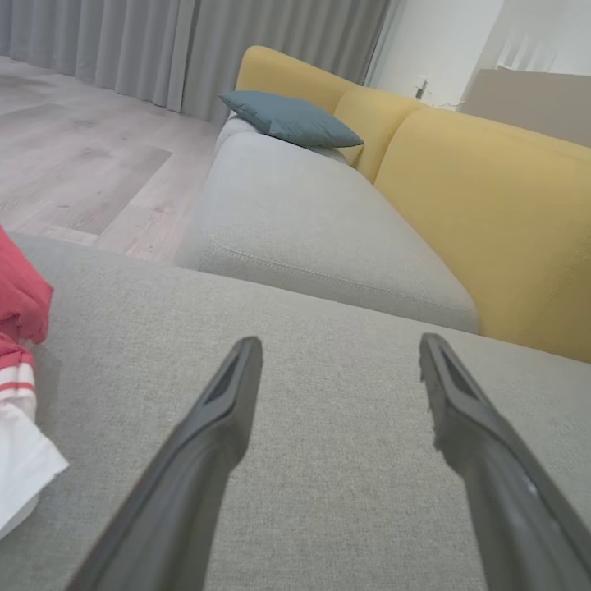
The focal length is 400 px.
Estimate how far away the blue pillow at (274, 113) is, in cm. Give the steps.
Real size ≈ 65.7 cm
Opposite edges: (219, 95), (362, 143)
Apparent size = √((362 − 219)² + (143 − 95)²) = 151 px
Distance from the camera = focal length × real size ÷ apparent size = 400 × 65.7 ÷ 151 = 174.0 cm
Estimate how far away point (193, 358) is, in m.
0.311
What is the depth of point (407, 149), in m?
1.431
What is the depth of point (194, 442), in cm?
7.2
